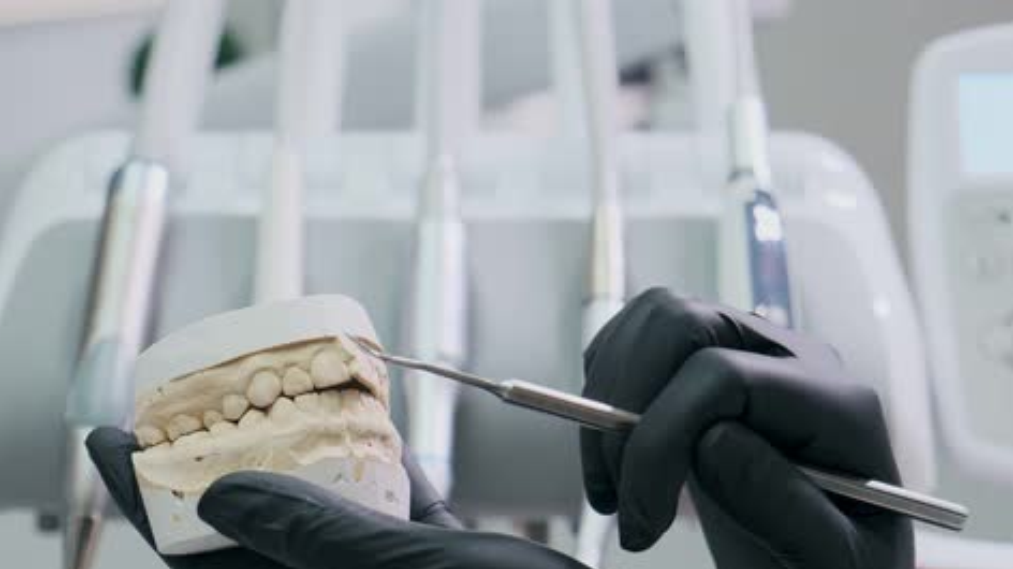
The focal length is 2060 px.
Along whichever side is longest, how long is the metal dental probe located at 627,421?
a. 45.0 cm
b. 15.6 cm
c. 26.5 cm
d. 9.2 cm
b
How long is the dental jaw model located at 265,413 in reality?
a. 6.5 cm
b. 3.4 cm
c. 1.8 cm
a
